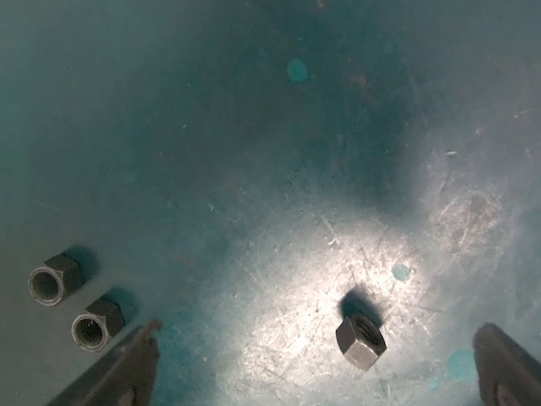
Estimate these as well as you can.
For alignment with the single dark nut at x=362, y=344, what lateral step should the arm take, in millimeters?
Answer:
Roughly 22mm right.
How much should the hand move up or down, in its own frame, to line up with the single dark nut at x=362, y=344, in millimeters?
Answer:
Go 46mm down.
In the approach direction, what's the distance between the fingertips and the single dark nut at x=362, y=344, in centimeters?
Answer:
It's 3.3cm.
